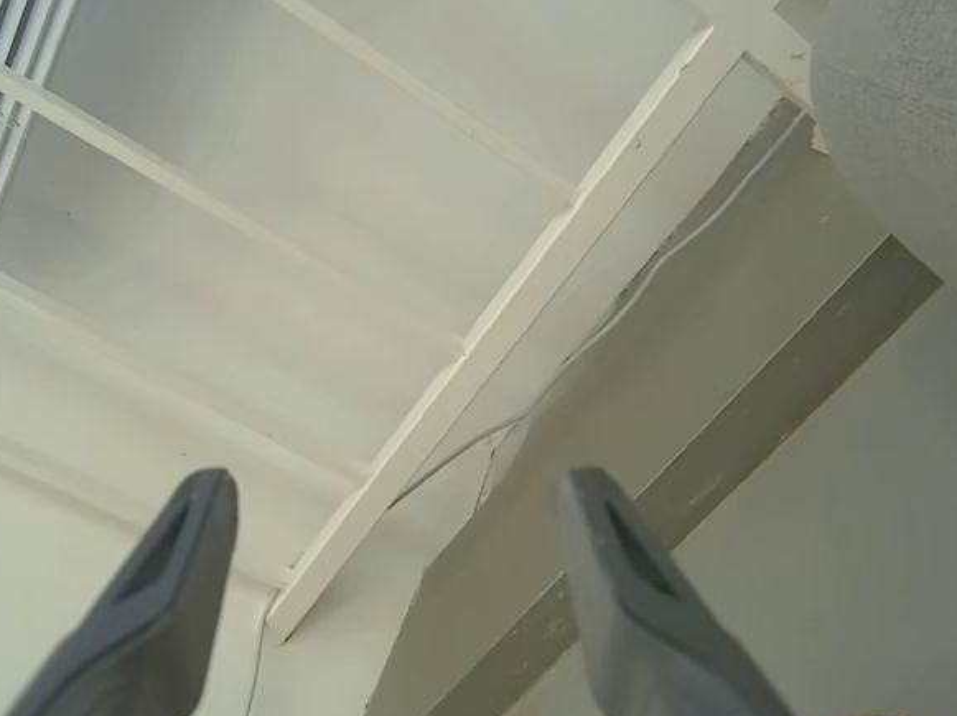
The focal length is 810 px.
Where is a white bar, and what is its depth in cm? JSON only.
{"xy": [710, 55], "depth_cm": 71.0}
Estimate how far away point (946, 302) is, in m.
0.65
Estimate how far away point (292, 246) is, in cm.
81.1
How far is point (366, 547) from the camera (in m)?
1.13
